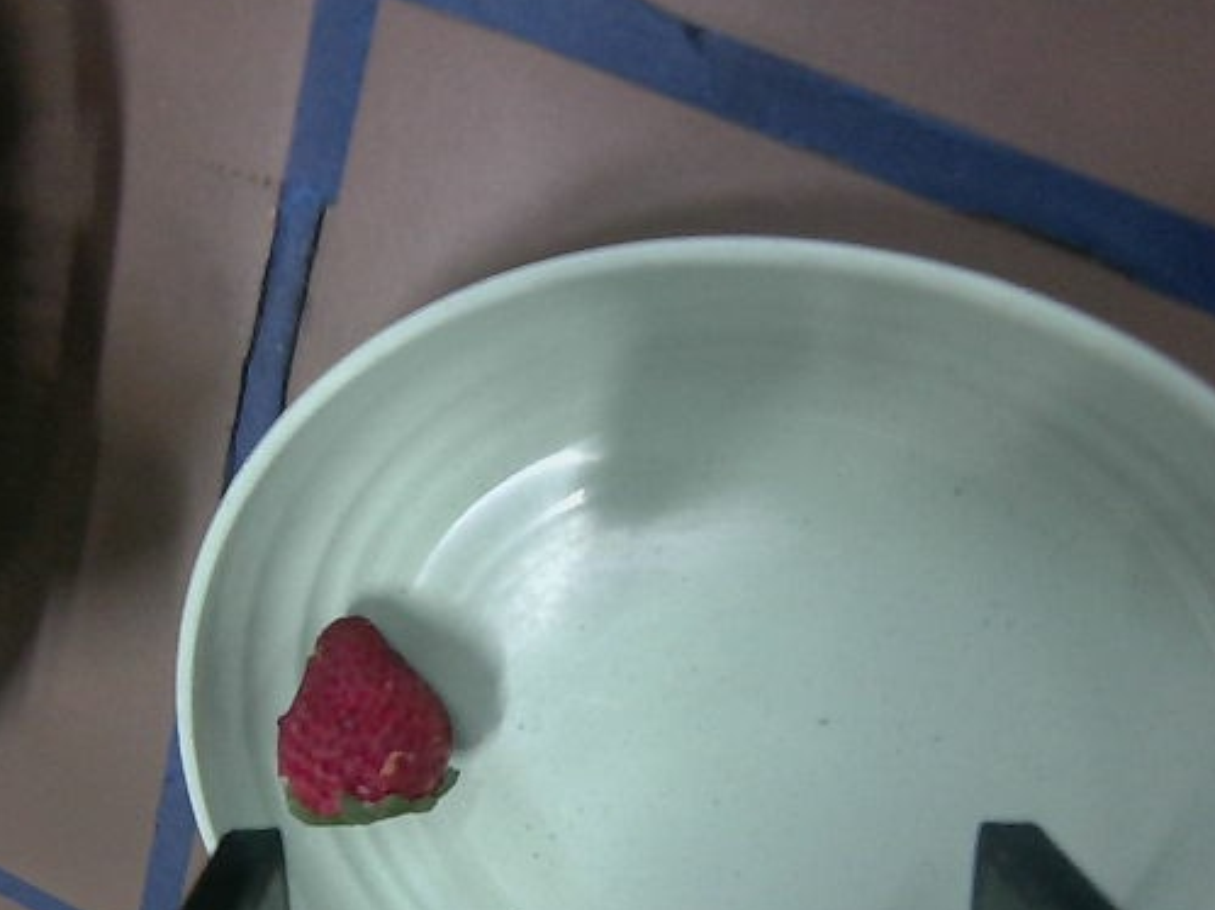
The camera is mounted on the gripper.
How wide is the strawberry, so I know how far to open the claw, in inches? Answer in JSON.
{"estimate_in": 1.1}

